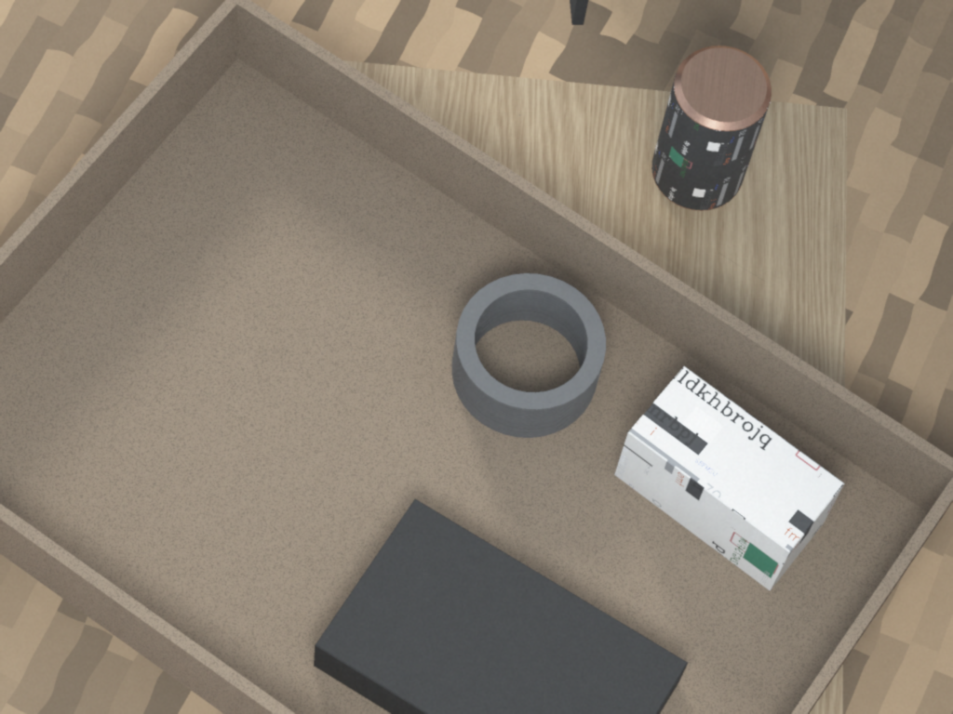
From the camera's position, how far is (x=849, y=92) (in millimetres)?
1928

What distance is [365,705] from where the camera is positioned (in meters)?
1.704

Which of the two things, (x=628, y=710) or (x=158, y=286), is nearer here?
(x=628, y=710)

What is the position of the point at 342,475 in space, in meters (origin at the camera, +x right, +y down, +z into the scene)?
(-0.089, 0.079, 1.769)

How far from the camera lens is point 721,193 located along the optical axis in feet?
6.085

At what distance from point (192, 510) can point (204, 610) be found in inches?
2.75

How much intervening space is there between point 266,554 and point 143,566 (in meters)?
0.080

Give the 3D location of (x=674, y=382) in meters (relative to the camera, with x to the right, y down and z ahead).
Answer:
(0.129, 0.017, 1.735)

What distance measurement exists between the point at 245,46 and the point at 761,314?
41.0 cm

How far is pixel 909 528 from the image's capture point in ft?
5.852

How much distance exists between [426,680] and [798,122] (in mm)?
518

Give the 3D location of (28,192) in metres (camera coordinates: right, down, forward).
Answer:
(-0.311, -0.114, 1.844)

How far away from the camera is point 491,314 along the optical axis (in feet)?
5.902

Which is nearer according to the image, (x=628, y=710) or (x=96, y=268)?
(x=628, y=710)

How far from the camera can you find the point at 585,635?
1689 millimetres

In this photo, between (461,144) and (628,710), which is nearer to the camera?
(628,710)

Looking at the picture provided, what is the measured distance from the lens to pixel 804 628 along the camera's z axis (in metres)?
1.748

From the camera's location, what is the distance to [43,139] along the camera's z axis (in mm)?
1863

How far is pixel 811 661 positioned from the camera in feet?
5.704

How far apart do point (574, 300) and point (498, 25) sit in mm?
256

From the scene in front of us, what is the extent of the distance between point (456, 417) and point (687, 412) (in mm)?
165
